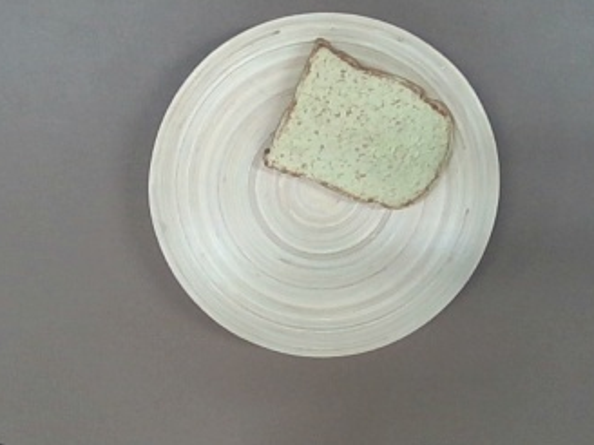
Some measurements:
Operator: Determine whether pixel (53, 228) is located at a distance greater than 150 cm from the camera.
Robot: no
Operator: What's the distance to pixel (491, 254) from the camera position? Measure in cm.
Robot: 67.1 cm.
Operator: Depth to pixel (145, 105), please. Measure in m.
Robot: 0.628 m.
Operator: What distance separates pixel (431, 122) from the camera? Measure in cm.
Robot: About 59.3 cm.
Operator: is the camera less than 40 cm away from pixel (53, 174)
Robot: no
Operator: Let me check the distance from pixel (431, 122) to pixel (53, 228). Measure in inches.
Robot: Estimated: 14.0 in.
